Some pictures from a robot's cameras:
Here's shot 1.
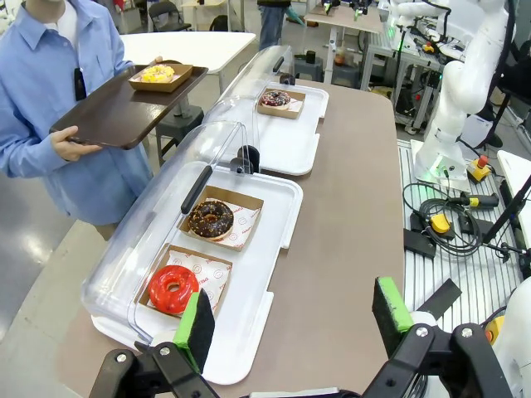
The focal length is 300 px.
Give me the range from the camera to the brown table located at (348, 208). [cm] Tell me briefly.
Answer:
Maybe 67.4cm.
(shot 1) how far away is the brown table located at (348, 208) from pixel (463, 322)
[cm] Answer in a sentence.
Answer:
I get 44.3cm.
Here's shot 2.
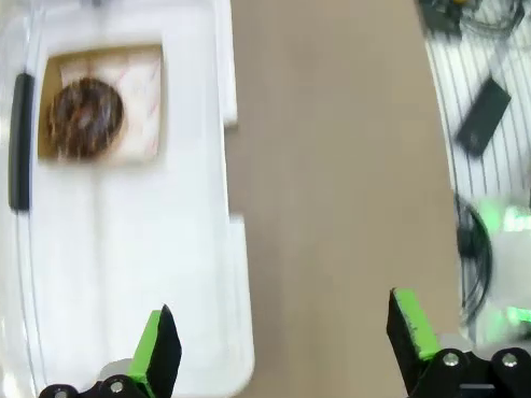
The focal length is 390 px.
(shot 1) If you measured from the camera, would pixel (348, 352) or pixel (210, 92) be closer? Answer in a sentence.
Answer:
Pixel (348, 352) sits closer.
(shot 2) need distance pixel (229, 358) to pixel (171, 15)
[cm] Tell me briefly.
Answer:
Somewhere around 39.1cm.
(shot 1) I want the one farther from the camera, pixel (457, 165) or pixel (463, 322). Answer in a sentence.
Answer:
I think pixel (457, 165).
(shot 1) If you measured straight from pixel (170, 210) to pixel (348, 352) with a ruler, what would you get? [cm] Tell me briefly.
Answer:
Around 37.6cm.
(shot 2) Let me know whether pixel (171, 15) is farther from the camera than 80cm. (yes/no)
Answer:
no
